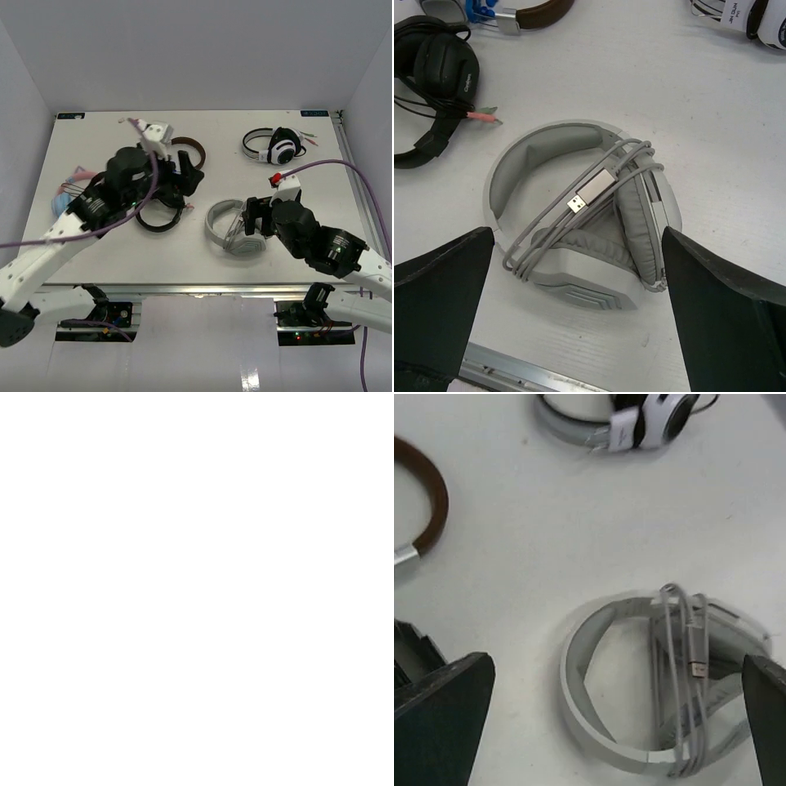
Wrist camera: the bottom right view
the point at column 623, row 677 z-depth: 0.47 meters
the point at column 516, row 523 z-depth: 0.50 meters
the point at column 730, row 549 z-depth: 0.56 meters
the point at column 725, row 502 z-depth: 0.59 meters
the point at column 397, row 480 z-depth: 0.48 meters
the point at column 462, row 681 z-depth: 0.13 meters
